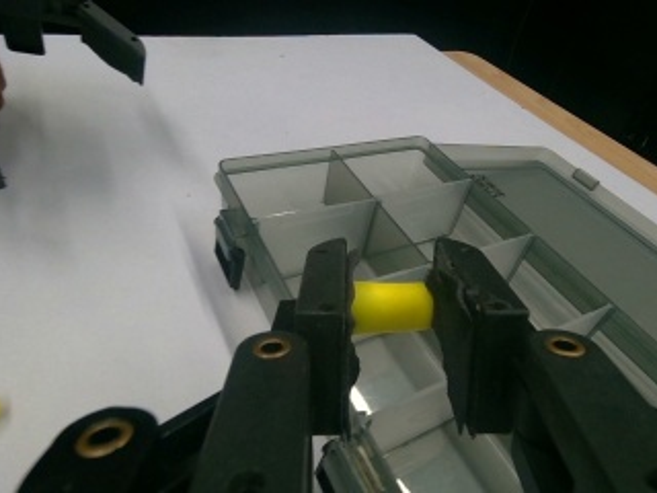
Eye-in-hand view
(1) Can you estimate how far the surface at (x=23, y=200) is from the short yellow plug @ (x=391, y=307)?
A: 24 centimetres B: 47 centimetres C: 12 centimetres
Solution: A: 24 centimetres
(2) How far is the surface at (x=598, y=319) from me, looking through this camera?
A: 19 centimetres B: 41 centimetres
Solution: A: 19 centimetres
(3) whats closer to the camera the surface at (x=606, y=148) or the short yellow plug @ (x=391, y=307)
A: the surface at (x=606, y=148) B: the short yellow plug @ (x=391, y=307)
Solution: B: the short yellow plug @ (x=391, y=307)
